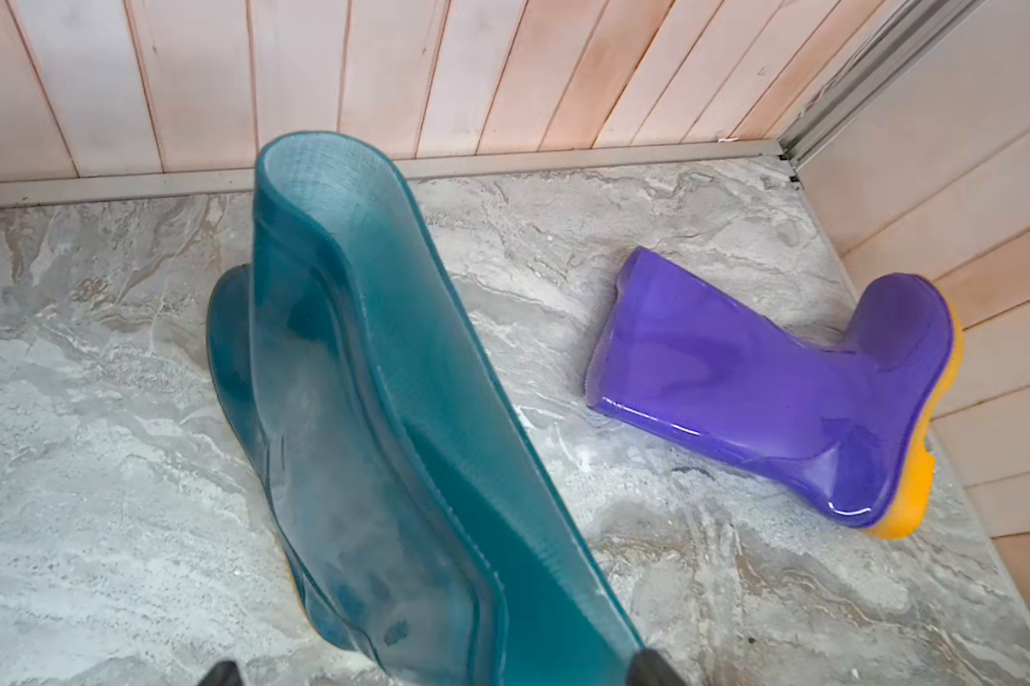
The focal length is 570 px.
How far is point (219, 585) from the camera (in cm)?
35.6
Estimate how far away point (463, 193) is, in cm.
51.5
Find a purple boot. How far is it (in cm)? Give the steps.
Position in the image: (801, 413)
Edges: (611, 311), (930, 417)
Span in the image = sqrt((930 - 611)^2 + (417 - 311)^2) = 336 px
Actual span: about 26.4 cm
Distance from the camera = focal length * actual span / span in the image = 570 * 26.4 / 336 = 44.8 cm
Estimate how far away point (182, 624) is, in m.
0.344
